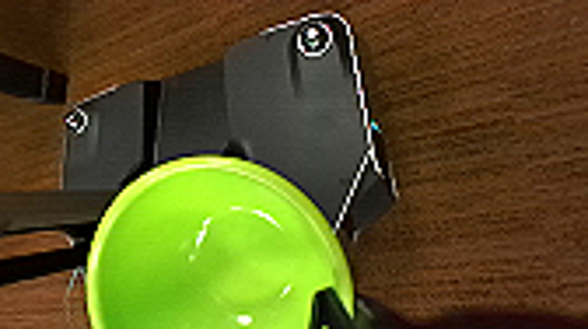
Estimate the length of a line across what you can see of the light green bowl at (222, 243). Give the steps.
Actual size ≈ 11.1 cm
Edge pixels: (92, 243), (337, 243)
Apparent size = 337 - 92 = 245 px
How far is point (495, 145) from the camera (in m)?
0.628
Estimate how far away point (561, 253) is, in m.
0.591
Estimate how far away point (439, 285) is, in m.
0.653
